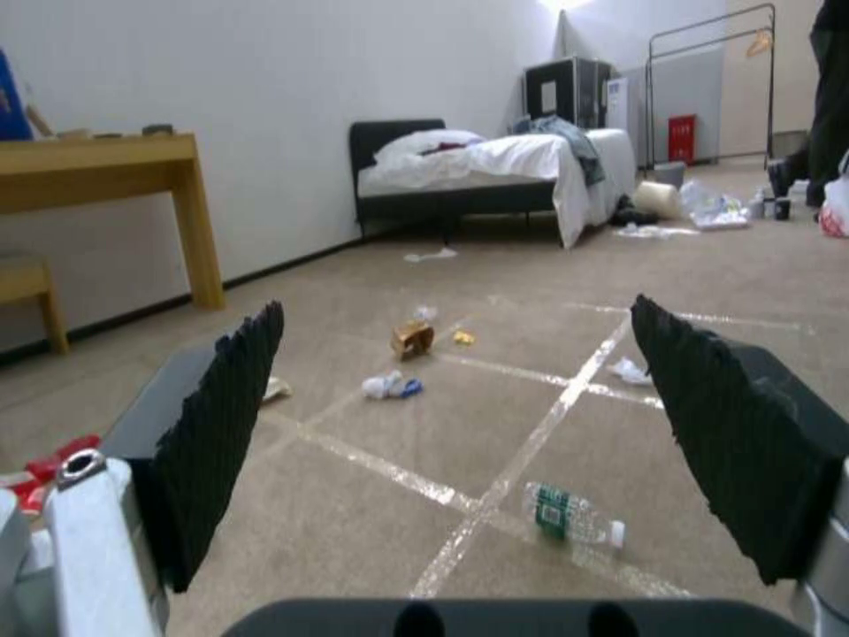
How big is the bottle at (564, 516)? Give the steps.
Physical size ≈ 20.1 cm
Opposite edges: (523, 500), (624, 539)
Size in the image = √((624 - 523)² + (539 - 500)²) = 108 px
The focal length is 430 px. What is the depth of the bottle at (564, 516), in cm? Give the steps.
Distance = focal length × physical size / size in the image = 430 × 20.1 / 108 = 80.0 cm
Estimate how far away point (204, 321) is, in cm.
246.6
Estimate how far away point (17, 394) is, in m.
1.810
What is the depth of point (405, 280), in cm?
265.9
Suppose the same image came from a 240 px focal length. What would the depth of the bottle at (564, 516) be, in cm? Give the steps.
Distance = focal length × physical size / size in the image = 240 × 20.1 / 108 = 44.7 cm
